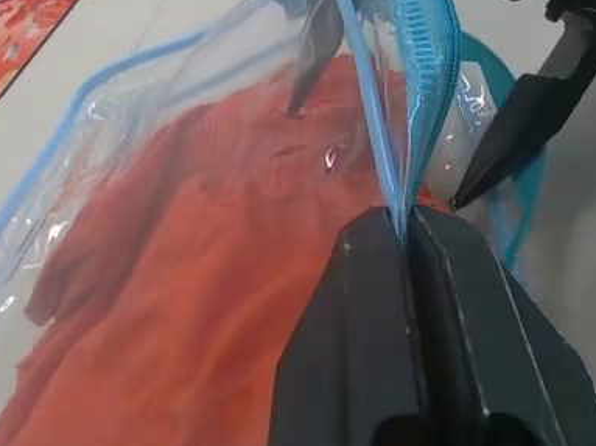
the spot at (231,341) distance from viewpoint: 7.1 inches
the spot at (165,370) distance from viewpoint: 7.3 inches
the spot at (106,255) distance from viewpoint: 9.3 inches
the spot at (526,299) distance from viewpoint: 2.7 inches
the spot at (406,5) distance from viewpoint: 4.3 inches
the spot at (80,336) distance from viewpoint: 8.5 inches
